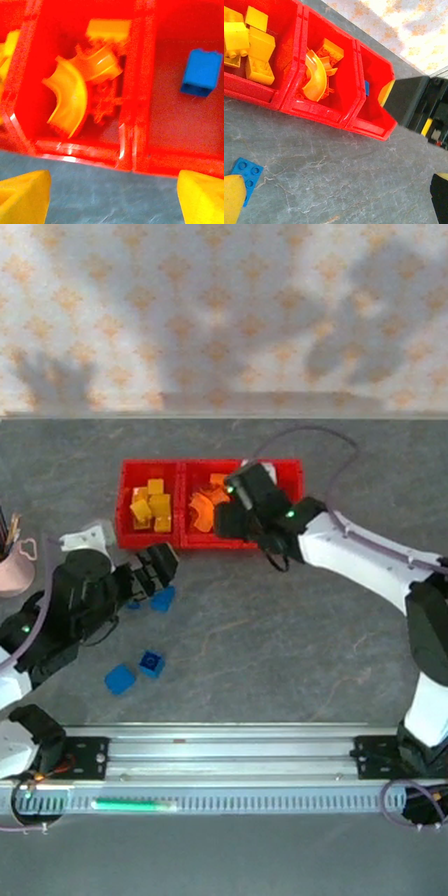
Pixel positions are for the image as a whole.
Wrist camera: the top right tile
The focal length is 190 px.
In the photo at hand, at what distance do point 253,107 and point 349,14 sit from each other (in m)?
0.444

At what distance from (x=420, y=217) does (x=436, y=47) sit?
591 mm

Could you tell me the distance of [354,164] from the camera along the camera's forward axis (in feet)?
1.202

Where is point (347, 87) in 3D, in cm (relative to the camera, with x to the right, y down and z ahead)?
(2.1, -4.5, 34.4)

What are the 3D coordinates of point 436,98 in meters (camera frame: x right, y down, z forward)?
(0.102, -0.013, 0.192)

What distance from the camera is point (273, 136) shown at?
28.1cm

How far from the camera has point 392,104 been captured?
0.716ft

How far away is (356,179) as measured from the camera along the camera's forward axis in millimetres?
354

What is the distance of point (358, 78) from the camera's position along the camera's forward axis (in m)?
0.340

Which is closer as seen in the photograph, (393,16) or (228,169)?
(228,169)

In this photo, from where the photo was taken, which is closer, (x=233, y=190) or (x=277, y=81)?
(x=233, y=190)

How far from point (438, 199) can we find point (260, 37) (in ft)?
0.960

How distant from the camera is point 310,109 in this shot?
292mm

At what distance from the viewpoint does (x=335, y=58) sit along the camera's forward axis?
1.220 feet

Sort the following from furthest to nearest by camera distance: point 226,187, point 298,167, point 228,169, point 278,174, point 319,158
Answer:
point 319,158 > point 298,167 > point 278,174 > point 228,169 > point 226,187

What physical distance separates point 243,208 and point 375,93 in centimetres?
34.9

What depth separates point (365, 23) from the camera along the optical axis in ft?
1.997
